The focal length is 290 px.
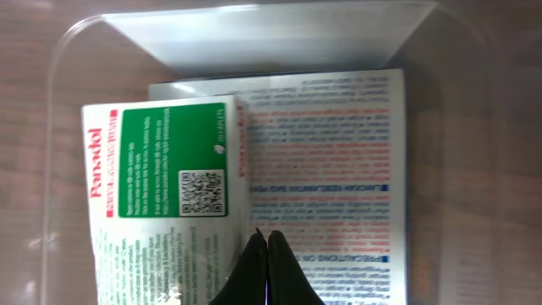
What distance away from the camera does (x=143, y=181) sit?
0.270ft

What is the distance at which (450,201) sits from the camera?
0.130 meters

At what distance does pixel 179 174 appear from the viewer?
8.1 cm

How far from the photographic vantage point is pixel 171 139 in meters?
0.082

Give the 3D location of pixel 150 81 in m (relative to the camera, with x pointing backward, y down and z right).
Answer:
(-0.146, -0.036, -0.062)

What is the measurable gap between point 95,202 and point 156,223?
0.021 m

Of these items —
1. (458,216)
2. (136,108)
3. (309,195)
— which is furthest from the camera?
(458,216)

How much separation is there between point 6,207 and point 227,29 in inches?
6.19

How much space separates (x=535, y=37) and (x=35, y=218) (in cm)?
26.1

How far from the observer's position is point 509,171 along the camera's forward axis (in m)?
0.127

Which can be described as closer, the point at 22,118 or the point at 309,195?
the point at 309,195

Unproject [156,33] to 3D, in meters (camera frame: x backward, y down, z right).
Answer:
(-0.145, -0.061, -0.059)

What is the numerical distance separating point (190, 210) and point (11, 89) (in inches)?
6.00

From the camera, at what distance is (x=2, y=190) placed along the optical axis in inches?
6.19

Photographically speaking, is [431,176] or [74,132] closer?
[431,176]

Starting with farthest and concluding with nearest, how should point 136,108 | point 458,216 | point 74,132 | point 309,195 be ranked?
point 74,132 → point 458,216 → point 309,195 → point 136,108

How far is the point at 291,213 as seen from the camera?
110 millimetres

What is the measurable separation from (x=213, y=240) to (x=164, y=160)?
27 millimetres

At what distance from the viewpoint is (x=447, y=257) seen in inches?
5.13

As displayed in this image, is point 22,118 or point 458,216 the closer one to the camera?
point 458,216

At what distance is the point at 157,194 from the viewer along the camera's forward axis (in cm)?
8.2

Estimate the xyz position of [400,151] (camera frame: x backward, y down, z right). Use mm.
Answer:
(-109, 0, 49)

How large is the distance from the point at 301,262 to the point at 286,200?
0.025 meters
